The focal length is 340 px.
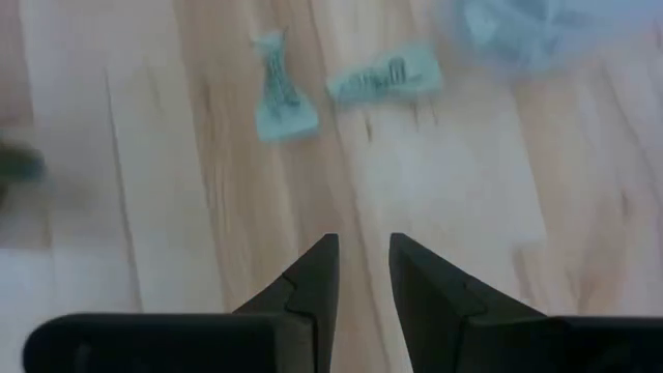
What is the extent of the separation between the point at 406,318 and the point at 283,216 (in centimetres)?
10.1

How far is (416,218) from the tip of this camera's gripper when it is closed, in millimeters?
74

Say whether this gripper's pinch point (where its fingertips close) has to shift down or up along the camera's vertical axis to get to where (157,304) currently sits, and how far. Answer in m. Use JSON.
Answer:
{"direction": "down", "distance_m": 0.042}

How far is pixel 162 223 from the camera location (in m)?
0.177

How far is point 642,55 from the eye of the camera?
181 millimetres

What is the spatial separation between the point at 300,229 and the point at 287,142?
47 millimetres

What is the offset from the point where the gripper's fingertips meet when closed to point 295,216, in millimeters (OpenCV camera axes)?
(-30, -4, 67)

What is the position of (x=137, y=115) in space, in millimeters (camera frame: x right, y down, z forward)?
(-107, -40, 183)

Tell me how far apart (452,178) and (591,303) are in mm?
95

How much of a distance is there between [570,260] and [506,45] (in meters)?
0.120

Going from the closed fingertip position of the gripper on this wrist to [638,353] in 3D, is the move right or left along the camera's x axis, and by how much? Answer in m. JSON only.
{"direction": "right", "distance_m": 0.023}

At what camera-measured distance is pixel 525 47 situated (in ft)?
0.594

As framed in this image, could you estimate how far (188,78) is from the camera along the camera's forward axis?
0.606 ft

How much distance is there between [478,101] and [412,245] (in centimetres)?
11.9

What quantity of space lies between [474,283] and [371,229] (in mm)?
104

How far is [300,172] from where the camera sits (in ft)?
0.585

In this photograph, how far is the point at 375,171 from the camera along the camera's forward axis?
178 millimetres

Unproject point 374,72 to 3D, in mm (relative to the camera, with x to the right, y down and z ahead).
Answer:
(23, -62, 180)

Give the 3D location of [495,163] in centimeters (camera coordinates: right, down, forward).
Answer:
(8.7, -1.3, 17.7)

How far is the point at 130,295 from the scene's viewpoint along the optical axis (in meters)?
0.174

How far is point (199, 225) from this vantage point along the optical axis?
0.580 ft

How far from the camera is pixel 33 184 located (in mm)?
181
